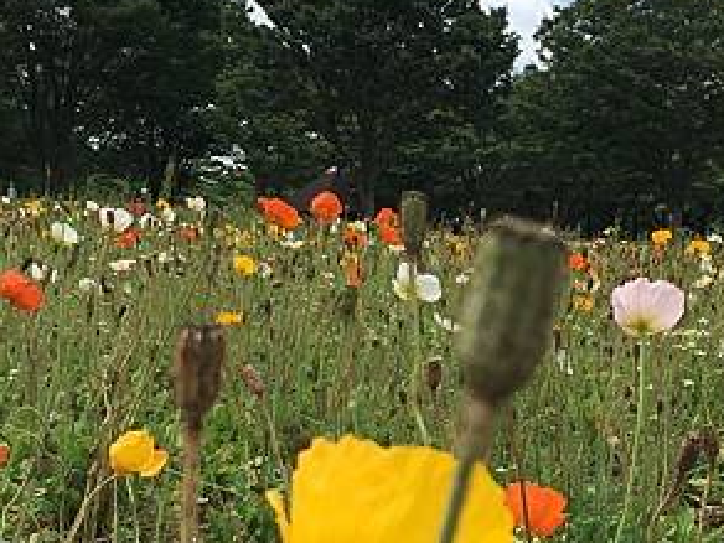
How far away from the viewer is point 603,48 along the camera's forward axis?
110ft

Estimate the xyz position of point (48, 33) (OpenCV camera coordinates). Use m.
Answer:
(-7.88, -5.99, 33.21)

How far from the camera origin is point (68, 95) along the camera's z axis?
1321 inches

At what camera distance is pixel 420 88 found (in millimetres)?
32793

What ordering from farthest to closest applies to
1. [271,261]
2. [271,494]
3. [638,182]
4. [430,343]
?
[638,182] → [271,261] → [430,343] → [271,494]

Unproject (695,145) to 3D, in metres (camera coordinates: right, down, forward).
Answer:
(8.87, -3.39, 32.63)

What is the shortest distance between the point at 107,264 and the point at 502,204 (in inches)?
1264

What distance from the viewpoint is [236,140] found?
34225 millimetres

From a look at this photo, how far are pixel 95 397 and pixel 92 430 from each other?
78 mm

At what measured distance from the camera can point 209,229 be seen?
3.12 meters

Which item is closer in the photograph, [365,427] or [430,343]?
[365,427]

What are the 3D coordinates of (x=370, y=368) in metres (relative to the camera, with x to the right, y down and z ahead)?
(0.02, 0.23, 2.97)

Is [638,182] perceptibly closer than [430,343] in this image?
No

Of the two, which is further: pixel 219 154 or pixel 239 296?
pixel 219 154

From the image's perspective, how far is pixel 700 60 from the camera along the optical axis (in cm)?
3252

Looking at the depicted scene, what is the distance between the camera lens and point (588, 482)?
2519 millimetres

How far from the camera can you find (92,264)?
374cm

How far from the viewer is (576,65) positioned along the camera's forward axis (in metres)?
33.7

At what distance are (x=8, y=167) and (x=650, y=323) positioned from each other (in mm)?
32390

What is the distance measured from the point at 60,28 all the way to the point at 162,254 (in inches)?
1221

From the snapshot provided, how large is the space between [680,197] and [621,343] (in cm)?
3072

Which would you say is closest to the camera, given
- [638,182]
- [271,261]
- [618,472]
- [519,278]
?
[519,278]

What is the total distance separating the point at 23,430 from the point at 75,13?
3237 cm
